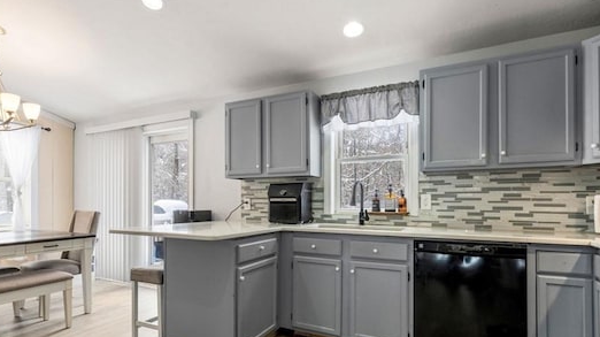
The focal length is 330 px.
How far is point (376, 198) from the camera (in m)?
2.984
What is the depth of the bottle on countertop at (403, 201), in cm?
287.7
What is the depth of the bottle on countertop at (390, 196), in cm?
293.8
